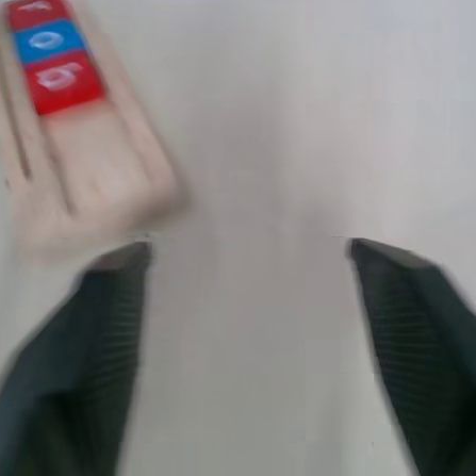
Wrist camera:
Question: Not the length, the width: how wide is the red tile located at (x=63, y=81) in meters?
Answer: 0.03 meters.

